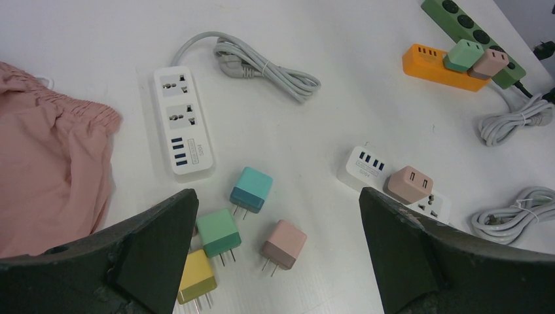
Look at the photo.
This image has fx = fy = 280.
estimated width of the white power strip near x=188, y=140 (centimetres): 5.0
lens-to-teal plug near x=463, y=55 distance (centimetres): 47.2
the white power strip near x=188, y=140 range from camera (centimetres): 34.9
